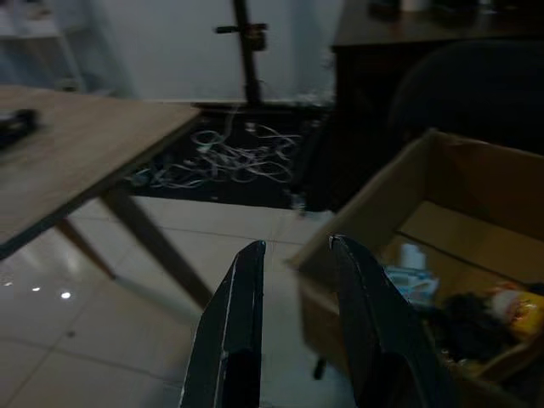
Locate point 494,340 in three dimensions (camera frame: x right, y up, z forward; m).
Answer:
(0.284, -0.180, 0.441)

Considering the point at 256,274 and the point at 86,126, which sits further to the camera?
the point at 86,126

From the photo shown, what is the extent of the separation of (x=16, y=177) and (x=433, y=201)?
74.3cm

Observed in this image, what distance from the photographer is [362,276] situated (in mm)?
84

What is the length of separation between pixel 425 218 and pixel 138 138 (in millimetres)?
571

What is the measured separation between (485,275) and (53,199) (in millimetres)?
656

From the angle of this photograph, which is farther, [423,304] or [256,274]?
[423,304]

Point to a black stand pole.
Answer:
[247,42]

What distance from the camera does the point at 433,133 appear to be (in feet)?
2.173

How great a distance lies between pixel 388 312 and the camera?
0.243ft

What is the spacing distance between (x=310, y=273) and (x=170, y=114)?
1.040ft

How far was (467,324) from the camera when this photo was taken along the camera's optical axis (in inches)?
18.18

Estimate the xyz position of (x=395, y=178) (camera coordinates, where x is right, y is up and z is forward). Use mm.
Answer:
(214, 38, 599)

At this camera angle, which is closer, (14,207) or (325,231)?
(14,207)

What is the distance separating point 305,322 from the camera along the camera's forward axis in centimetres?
47.0

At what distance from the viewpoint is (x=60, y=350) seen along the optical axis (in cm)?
100.4

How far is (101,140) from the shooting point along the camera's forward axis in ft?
1.614

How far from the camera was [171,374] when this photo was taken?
0.906 metres
